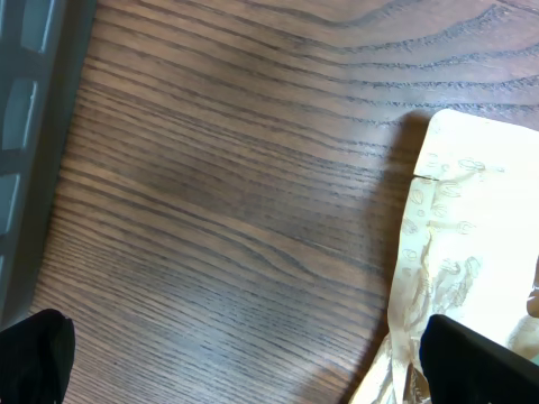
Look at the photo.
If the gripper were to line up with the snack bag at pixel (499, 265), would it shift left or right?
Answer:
right
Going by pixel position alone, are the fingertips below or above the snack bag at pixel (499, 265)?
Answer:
below
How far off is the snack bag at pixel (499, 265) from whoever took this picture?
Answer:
around 12.1cm
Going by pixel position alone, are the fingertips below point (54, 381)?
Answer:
no
